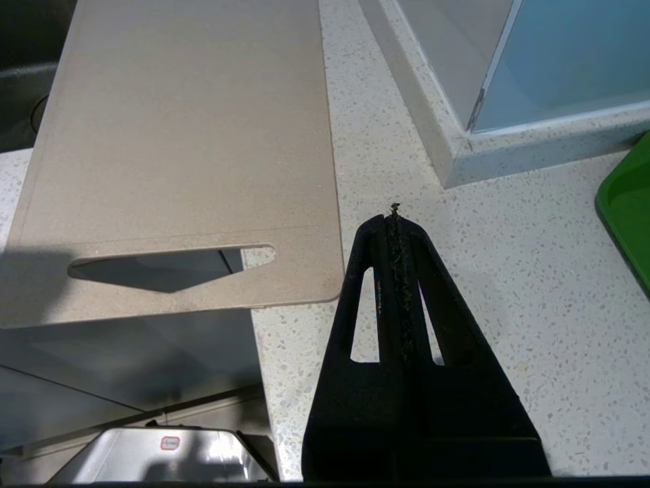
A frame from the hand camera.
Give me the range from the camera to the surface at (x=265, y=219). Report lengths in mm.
Approximately 348 millimetres.
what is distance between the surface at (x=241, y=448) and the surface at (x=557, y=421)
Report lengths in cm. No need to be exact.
Close to 70 centimetres.
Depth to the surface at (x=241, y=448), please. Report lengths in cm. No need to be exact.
About 84 centimetres from the camera.
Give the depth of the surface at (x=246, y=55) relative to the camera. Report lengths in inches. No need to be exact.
The camera is 17 inches from the surface at (x=246, y=55).
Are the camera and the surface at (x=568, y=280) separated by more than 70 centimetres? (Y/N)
N
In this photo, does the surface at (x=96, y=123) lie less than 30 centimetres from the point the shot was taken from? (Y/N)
N
